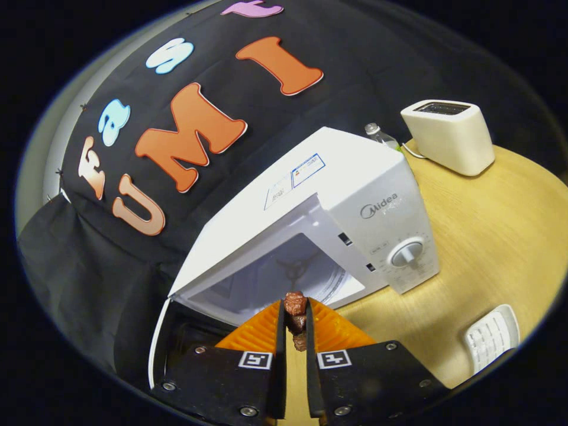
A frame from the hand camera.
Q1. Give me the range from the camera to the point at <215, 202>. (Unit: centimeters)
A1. roughly 60.4 cm

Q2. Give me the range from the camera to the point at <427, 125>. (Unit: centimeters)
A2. roughly 26.5 cm

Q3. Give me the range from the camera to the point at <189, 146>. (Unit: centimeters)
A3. roughly 49.3 cm

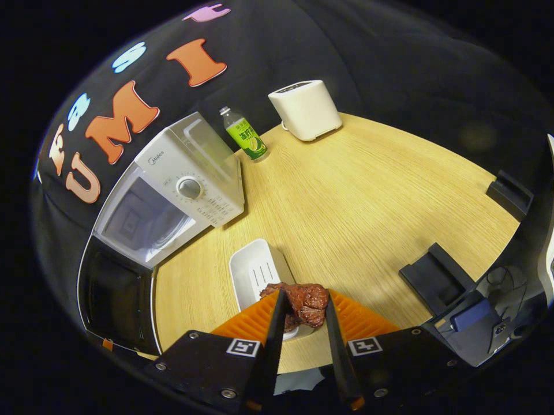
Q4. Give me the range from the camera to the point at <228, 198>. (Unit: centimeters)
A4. roughly 29.6 cm

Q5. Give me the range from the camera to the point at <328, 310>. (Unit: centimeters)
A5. roughly 10.2 cm

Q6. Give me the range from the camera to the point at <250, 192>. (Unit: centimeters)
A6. roughly 38.8 cm

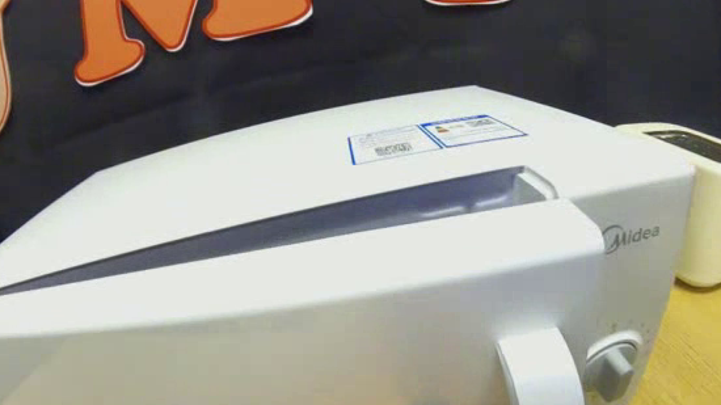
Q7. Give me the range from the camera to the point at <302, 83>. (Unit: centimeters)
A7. roughly 56.4 cm

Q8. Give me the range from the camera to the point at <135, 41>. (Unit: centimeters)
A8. roughly 50.0 cm

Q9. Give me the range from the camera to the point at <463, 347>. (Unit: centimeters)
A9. roughly 11.8 cm

